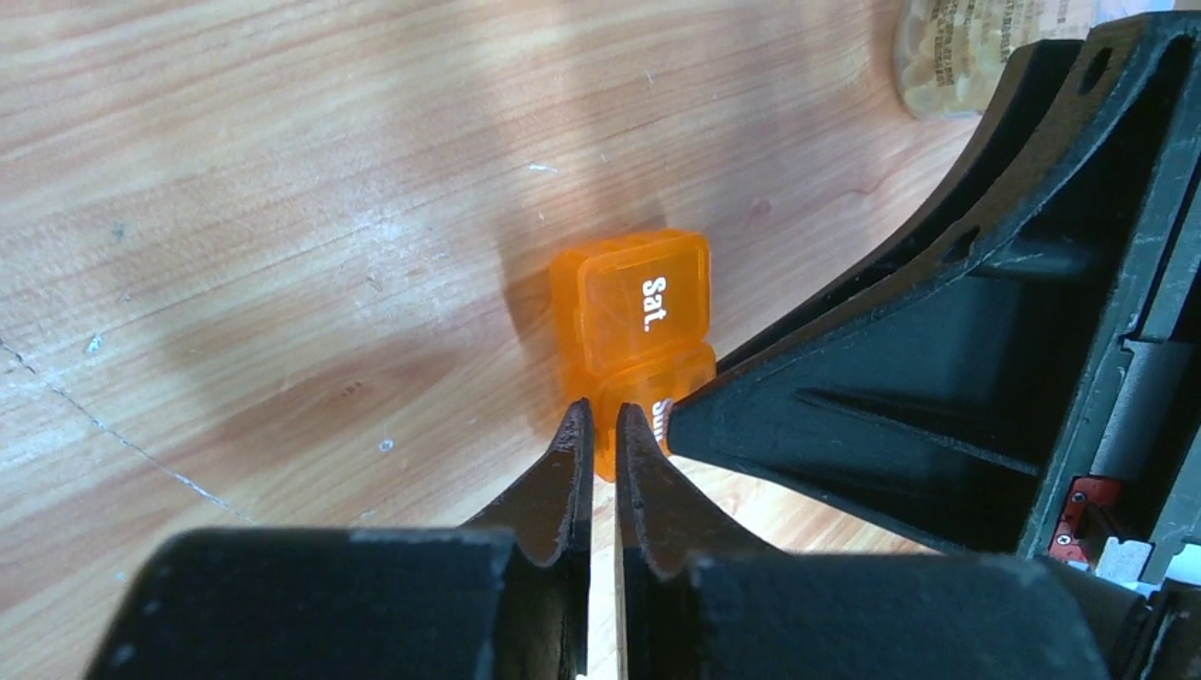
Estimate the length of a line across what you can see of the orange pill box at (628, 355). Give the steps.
Real size ~ 3.9 cm
Edges: (559, 363), (708, 346)
Size in the image = sqrt((708 - 559)**2 + (363 - 346)**2) = 150 px
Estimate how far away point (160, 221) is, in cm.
10.8
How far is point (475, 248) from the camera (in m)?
0.14
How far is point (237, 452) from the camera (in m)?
0.12
